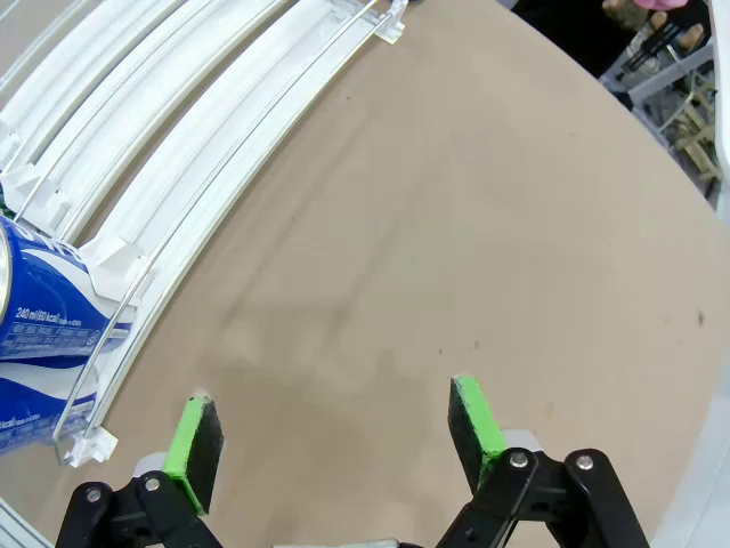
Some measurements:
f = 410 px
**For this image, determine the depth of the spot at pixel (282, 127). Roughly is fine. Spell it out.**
twenty-six centimetres

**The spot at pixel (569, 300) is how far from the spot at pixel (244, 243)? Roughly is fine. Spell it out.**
twenty-four centimetres

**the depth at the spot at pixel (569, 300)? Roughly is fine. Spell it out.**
twenty-nine centimetres

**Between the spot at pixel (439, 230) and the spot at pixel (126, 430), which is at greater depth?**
the spot at pixel (439, 230)

